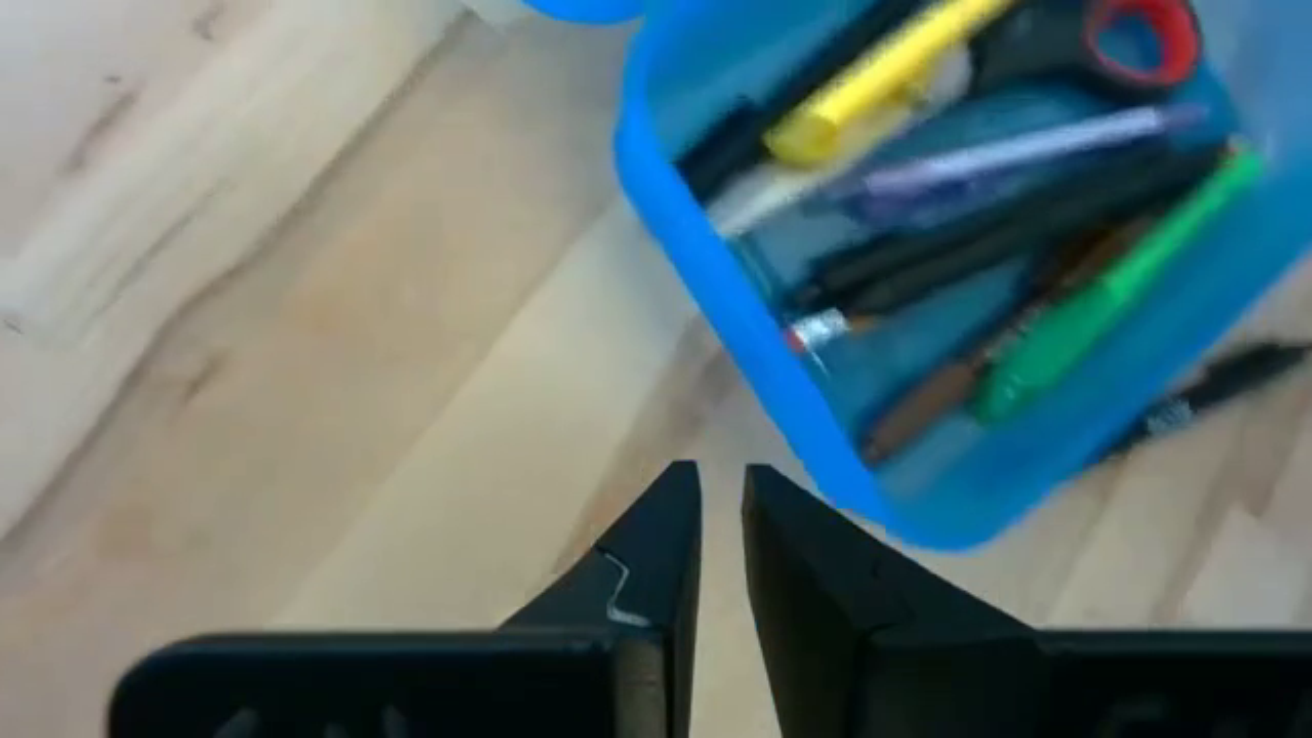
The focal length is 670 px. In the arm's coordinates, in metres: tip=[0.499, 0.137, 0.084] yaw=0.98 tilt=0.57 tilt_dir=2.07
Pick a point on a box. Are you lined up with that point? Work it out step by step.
Box: pixel (708, 247)
Where the gripper would land: (634, 486)
Error right in the image ≈ 0.006 m
Error up in the image ≈ 0.049 m
Image right, in the arm's axes = (cos(yaw), sin(yaw)) = (cos(0.98), sin(0.98)) = (0.557, 0.830)
Image up, in the arm's axes = (-sin(yaw), cos(yaw)) = (-0.830, 0.557)
Move = error right · image right + error up · image up = 0.006 · (0.557, 0.830) + 0.049 · (-0.830, 0.557) = (-0.037, 0.032) m
New position = tip + move = (0.499, 0.137) + (-0.037, 0.032) = (0.462, 0.169) m
Length of the move = √((-0.037)² + 0.032²) = 0.049 m
Lined up (within 0.02 m)? 0.049 ≥ 0.02, so no
